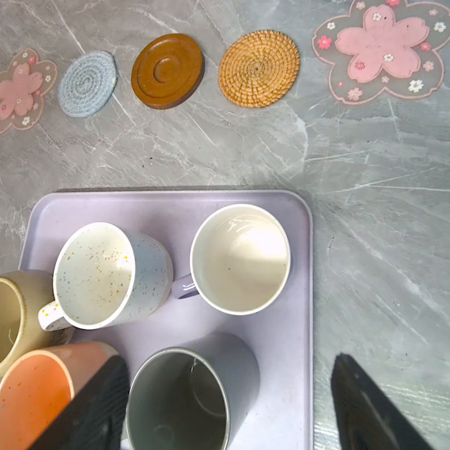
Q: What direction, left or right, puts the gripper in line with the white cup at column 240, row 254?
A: right
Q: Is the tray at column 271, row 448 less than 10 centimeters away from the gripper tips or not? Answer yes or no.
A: no
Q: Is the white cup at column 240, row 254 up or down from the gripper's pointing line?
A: down
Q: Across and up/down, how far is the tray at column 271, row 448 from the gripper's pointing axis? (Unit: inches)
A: 1.7 right, 9.7 down
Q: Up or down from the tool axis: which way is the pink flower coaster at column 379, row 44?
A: up
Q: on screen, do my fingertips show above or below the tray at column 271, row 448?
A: above
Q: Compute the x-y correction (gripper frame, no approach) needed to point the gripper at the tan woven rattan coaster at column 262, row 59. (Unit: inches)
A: 1.9 right, 1.9 up
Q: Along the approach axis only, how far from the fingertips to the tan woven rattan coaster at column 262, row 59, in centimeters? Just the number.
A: 37.3
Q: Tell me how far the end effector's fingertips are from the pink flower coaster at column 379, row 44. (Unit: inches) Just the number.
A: 15.4
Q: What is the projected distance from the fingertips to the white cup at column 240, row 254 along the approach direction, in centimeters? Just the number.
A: 21.9
